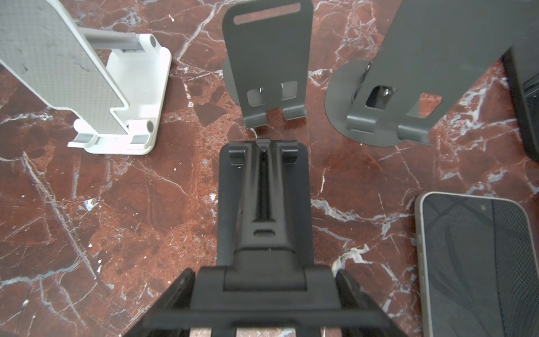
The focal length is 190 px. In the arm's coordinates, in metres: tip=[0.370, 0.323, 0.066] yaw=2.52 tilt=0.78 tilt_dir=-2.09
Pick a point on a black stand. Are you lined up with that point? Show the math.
Black stand: at (266, 287)
Spot straight below the gripper: (260, 278)
Offset right in the picture ≈ 0.005 m
Offset up in the picture ≈ 0.003 m
Picture right, in the arm's axes = (cos(yaw), sin(yaw)) = (cos(2.52), sin(2.52)) = (-0.813, 0.582)
Picture up, in the arm's axes = (-sin(yaw), cos(yaw)) = (-0.582, -0.813)
Move = offset right × picture right + offset up × picture up = 0.005 × (-0.813, 0.582) + 0.003 × (-0.582, -0.813) = (-0.006, 0.000) m
Goal = tip + move = (0.370, 0.323) + (-0.006, 0.000) = (0.364, 0.323) m
Length of the move = √((-0.006)² + 0.000²) = 0.006 m
Lined up (within 0.02 m)? 0.006 < 0.02, so yes
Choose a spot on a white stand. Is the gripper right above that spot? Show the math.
White stand: at (115, 97)
Spot straight below the gripper: (260, 278)
Offset right in the picture ≈ -0.104 m
Offset up in the picture ≈ 0.108 m
Picture right, in the arm's axes = (cos(yaw), sin(yaw)) = (cos(2.52), sin(2.52)) = (-0.813, 0.582)
Picture up, in the arm's axes = (-sin(yaw), cos(yaw)) = (-0.582, -0.813)
Move = offset right × picture right + offset up × picture up = -0.104 × (-0.813, 0.582) + 0.108 × (-0.582, -0.813) = (0.022, -0.148) m
Goal = tip + move = (0.370, 0.323) + (0.022, -0.148) = (0.392, 0.175) m
Length of the move = √(0.022² + (-0.148)²) = 0.150 m
Lined up (within 0.02 m)? 0.150 ≥ 0.02, so no
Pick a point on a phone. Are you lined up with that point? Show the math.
Phone: at (476, 253)
Spot straight below the gripper: (260, 278)
Offset right in the picture ≈ 0.149 m
Offset up in the picture ≈ 0.007 m
Picture right, in the arm's axes = (cos(yaw), sin(yaw)) = (cos(2.52), sin(2.52)) = (-0.813, 0.582)
Picture up, in the arm's axes = (-sin(yaw), cos(yaw)) = (-0.582, -0.813)
Move = offset right × picture right + offset up × picture up = 0.149 × (-0.813, 0.582) + 0.007 × (-0.582, -0.813) = (-0.125, 0.081) m
Goal = tip + move = (0.370, 0.323) + (-0.125, 0.081) = (0.245, 0.404) m
Length of the move = √((-0.125)² + 0.081²) = 0.149 m
Lined up (within 0.02 m)? 0.149 ≥ 0.02, so no
